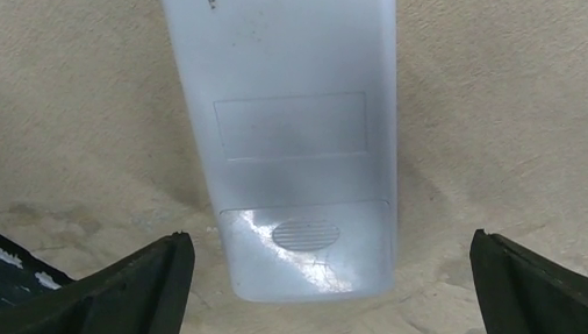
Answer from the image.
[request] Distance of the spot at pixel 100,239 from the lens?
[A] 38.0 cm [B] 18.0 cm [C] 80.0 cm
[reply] B
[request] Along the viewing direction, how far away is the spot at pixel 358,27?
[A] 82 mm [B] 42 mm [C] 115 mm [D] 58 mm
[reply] C
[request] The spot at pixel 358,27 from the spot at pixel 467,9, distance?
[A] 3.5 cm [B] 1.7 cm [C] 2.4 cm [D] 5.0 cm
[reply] A
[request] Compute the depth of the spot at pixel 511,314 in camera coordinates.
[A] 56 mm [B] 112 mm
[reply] B
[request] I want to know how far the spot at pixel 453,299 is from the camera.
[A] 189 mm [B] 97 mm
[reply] A
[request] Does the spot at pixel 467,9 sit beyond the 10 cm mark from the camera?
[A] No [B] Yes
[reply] B
